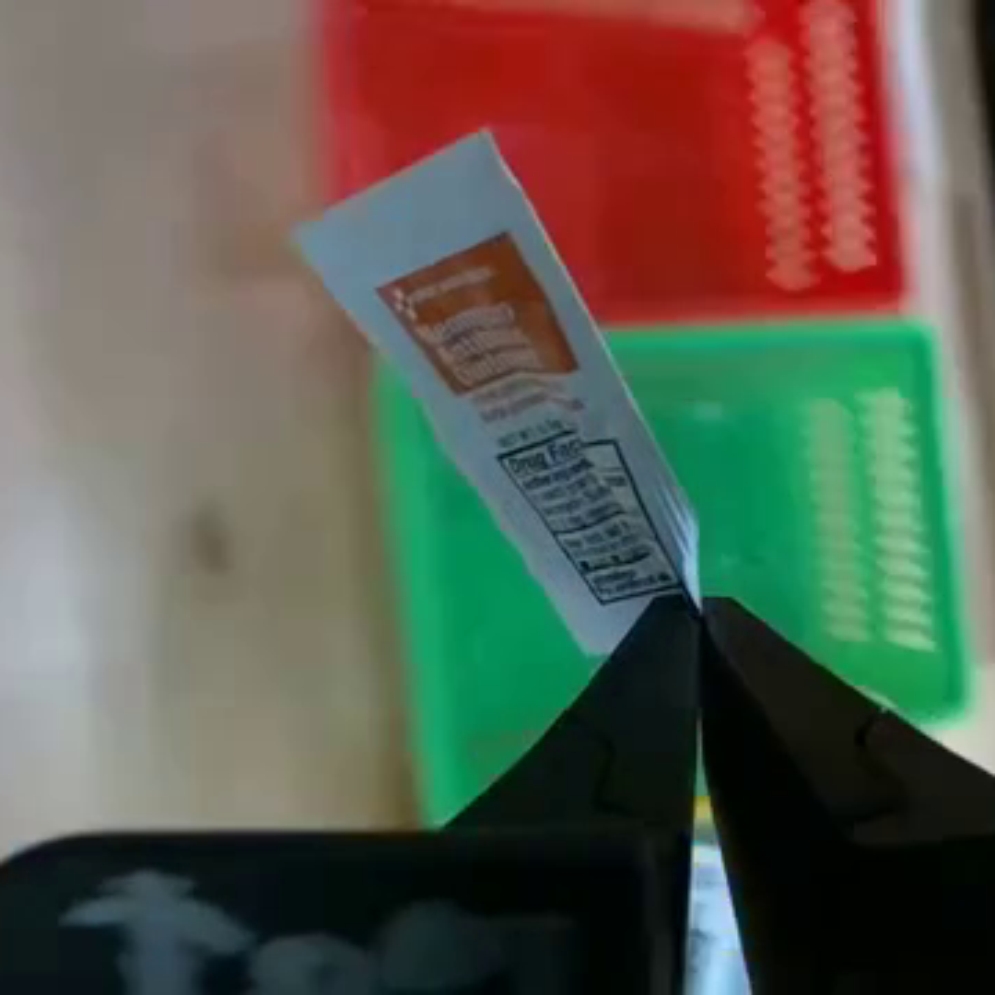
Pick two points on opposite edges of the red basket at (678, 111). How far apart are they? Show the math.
Physical size ≈ 16.1 cm
Edge pixels: (333, 161), (891, 161)
Apparent size = 891 − 333 = 558 px
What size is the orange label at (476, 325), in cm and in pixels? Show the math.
Physical size ≈ 1.3 cm
Edge pixels: (445, 259), (500, 376)
Apparent size = √((500 − 445)² + (376 − 259)²) = 129 px
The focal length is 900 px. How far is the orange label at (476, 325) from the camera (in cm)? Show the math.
Depth = focal length × physical size / apparent size = 900 × 1.3 / 129 = 9.1 cm
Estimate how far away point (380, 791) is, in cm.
25.2
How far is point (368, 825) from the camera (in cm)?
25.1
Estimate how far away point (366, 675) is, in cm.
25.2
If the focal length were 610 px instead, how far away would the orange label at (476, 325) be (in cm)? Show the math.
Depth = focal length × physical size / apparent size = 610 × 1.3 / 129 = 6.1 cm
